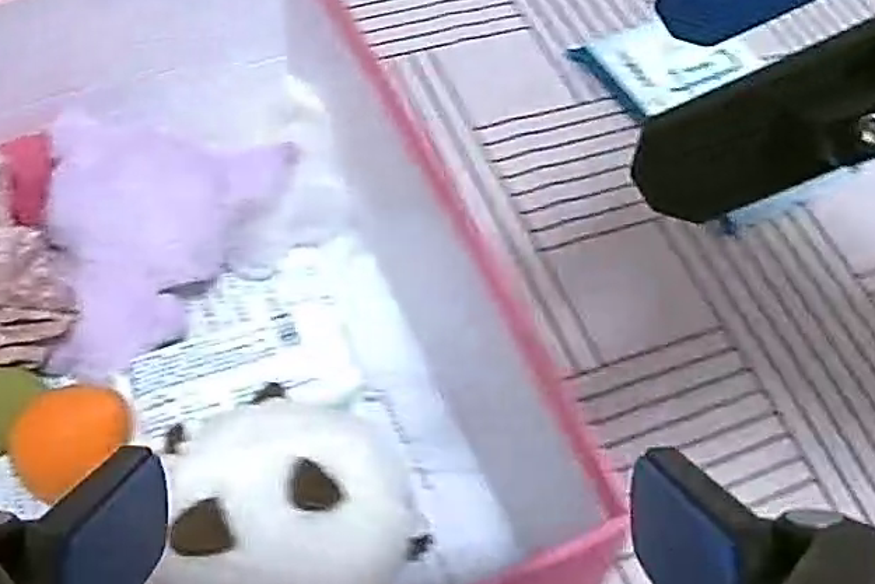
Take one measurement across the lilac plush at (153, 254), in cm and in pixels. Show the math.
Real size ≈ 8.3 cm
Edge pixels: (138, 353), (173, 135)
Size in pixels = √((173 - 138)² + (353 - 135)²) = 221 px
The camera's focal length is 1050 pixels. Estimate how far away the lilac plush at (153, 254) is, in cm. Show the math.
Depth = focal length × real size / size in pixels = 1050 × 8.3 / 221 = 39.4 cm
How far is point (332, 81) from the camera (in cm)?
39.4
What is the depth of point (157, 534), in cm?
14.3
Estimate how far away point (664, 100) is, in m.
0.47
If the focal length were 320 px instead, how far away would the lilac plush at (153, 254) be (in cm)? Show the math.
Depth = focal length × real size / size in pixels = 320 × 8.3 / 221 = 12.0 cm
